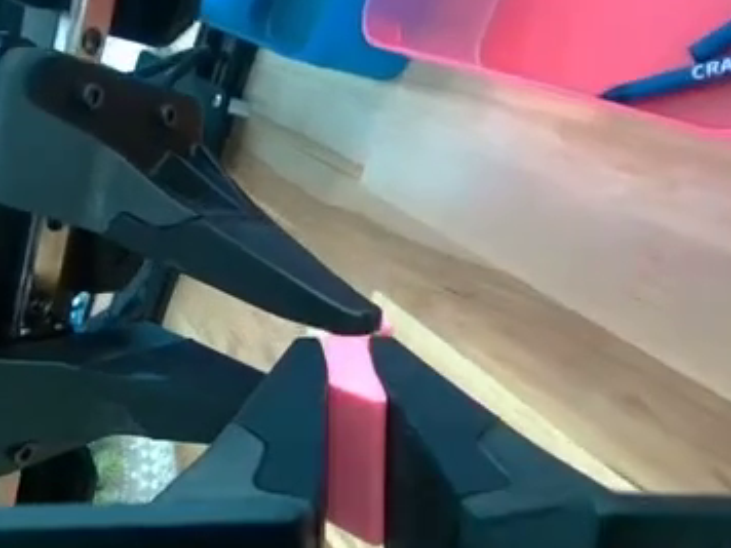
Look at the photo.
I want the depth gap: how far behind pixel (173, 228) is pixel (563, 35)?
Answer:
Around 7.0 inches
I want the depth gap: how far behind pixel (680, 251) is pixel (555, 150)?
Answer:
Around 1.7 inches
I want the depth gap: how far behind pixel (44, 308) is pixel (483, 3)?
Answer:
Around 7.2 inches
